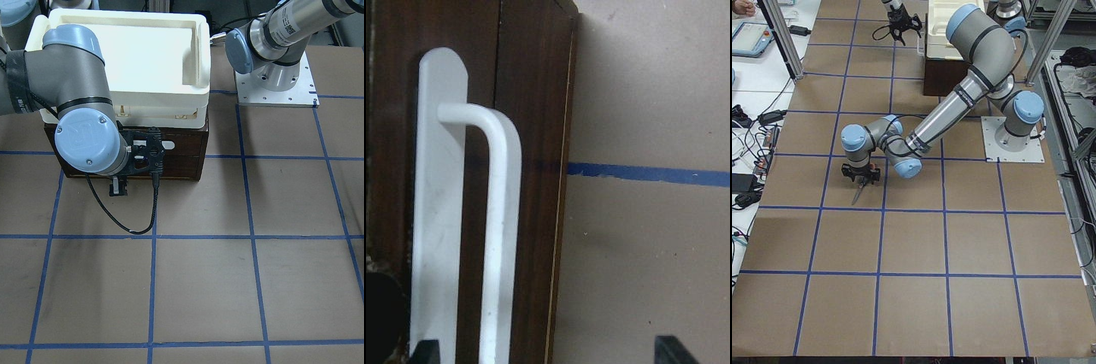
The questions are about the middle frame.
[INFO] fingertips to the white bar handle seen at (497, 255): 45 mm.
